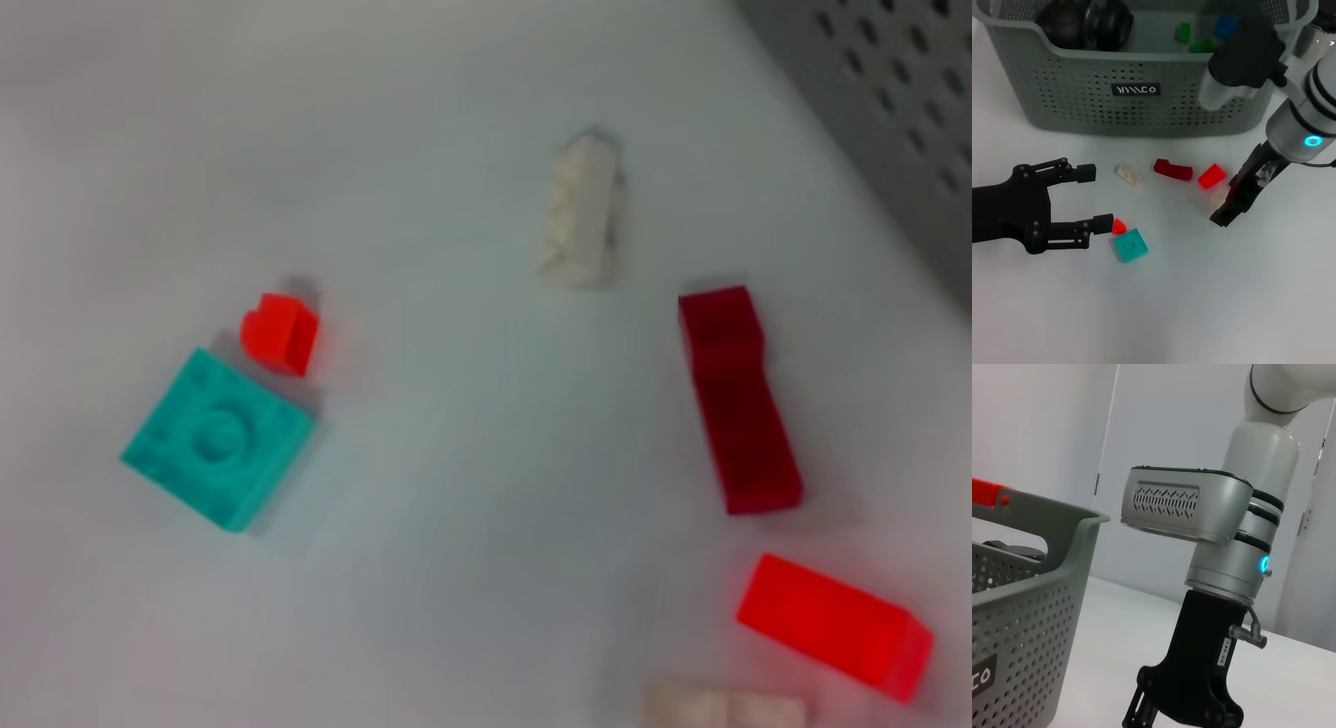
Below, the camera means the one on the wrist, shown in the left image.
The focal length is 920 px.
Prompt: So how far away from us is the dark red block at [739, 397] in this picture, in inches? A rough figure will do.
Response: 8 in

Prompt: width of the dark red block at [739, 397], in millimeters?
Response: 15 mm

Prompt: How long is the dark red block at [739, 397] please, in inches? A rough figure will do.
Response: 2 in

